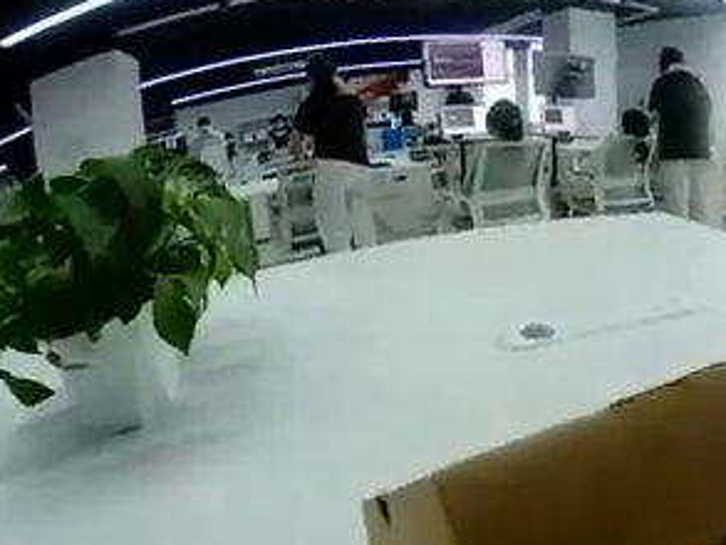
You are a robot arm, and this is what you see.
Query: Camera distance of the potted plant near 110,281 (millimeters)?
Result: It's roughly 451mm from the lens.
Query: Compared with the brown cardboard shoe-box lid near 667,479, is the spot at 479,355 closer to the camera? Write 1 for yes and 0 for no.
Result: 0
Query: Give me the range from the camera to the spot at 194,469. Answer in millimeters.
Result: About 434mm.
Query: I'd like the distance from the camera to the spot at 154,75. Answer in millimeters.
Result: Around 5794mm.
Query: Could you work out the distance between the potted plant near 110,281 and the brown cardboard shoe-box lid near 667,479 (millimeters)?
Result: They're about 475mm apart.
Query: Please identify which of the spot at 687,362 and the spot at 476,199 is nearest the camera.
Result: the spot at 687,362
